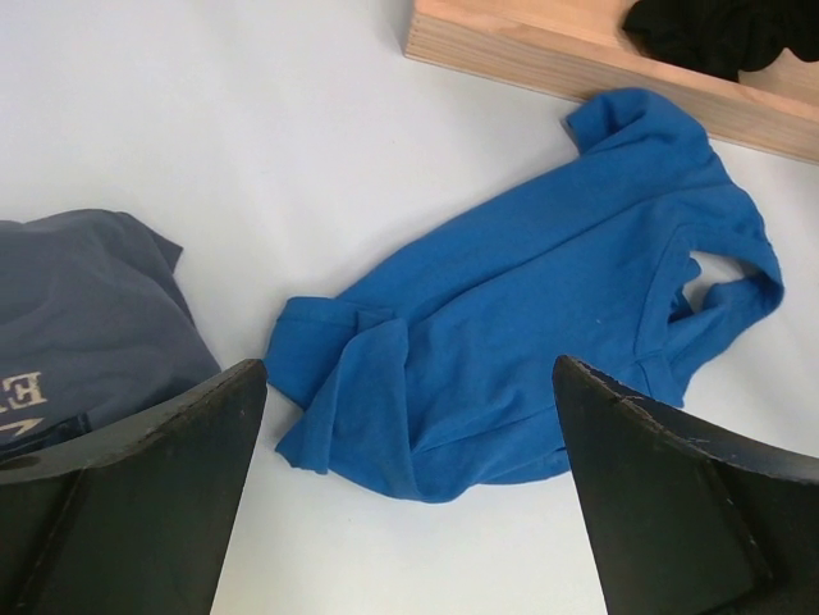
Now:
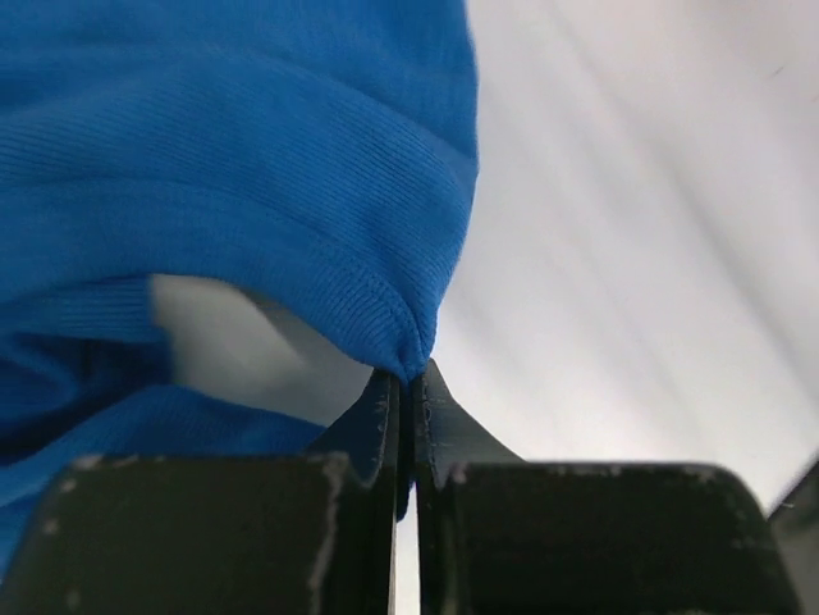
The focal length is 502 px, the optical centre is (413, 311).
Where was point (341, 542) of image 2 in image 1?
on the gripper
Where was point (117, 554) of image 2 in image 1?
on the gripper
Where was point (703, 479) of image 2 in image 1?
on the gripper
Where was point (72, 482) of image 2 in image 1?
on the gripper
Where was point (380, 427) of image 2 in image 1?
on the gripper
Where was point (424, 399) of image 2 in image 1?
on the gripper
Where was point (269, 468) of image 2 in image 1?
on the gripper
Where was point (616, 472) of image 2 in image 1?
on the gripper
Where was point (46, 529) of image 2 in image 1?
on the gripper
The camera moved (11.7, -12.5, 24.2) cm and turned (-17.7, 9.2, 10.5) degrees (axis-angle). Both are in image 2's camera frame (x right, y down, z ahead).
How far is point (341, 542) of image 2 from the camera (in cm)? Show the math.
In image 1: it moves with the camera, so can't triangulate
Estimated depth: about 3.8 cm
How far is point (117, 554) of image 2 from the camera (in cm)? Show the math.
In image 1: it moves with the camera, so can't triangulate
Estimated depth: about 3.0 cm
